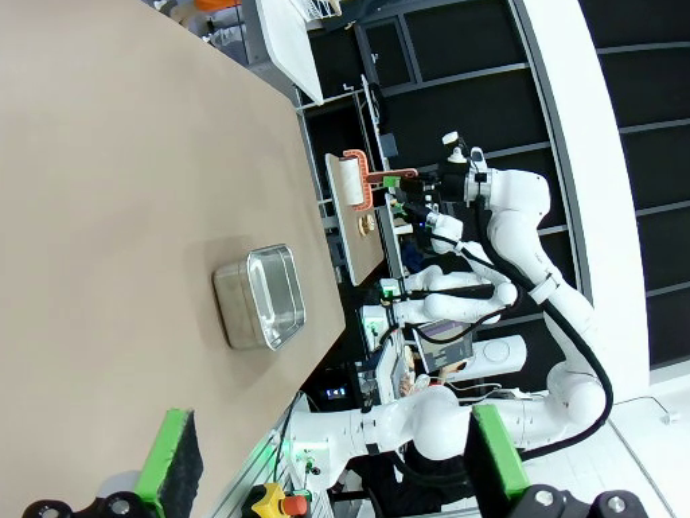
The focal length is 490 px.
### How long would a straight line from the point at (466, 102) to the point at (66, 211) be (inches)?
My estimate is 155.7 inches.

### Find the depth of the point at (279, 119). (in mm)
Looks like 1026 millimeters.

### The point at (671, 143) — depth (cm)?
The point at (671, 143) sits about 351.5 centimeters away.

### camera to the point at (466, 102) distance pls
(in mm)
3885 millimeters from the camera.

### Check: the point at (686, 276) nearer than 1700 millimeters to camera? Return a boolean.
false

